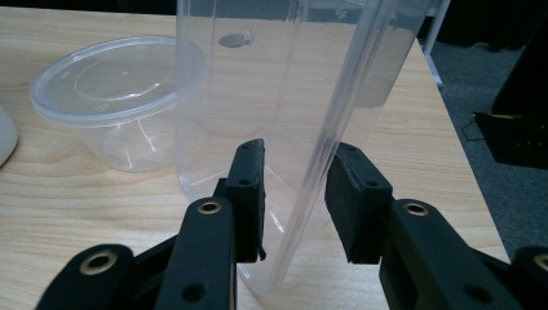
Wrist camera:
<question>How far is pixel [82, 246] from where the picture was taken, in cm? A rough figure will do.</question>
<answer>Somewhere near 18 centimeters.</answer>
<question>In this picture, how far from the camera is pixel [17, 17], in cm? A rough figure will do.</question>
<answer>Estimated at 48 centimeters.</answer>
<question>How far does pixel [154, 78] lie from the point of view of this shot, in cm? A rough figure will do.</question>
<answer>23 centimeters from the camera.</answer>
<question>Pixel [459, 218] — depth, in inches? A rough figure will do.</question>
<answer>Looks like 7 inches.</answer>
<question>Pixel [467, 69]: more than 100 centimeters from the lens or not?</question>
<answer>yes</answer>
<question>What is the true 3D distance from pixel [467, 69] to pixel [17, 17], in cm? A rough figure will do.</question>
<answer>Close to 192 centimeters.</answer>
